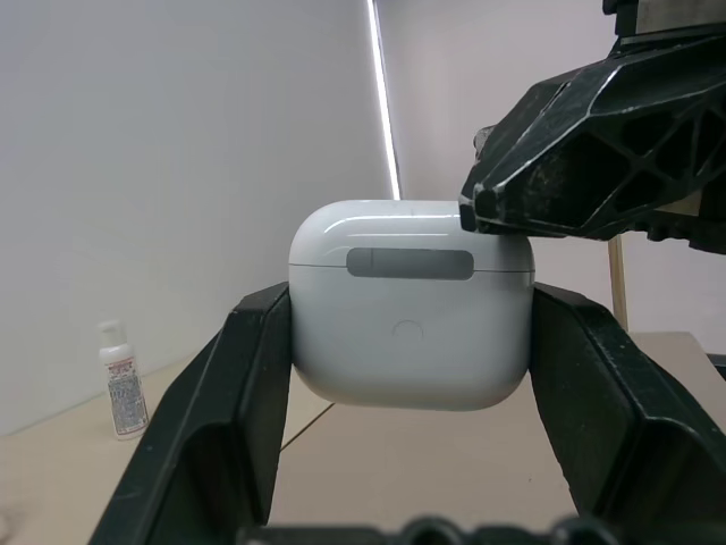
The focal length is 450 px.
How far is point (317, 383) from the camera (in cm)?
9.2
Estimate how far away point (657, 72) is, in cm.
7.0
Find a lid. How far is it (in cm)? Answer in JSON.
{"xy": [346, 226], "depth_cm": 8.8}
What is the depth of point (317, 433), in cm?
43.3
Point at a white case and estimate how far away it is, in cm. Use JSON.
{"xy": [412, 305], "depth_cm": 8.7}
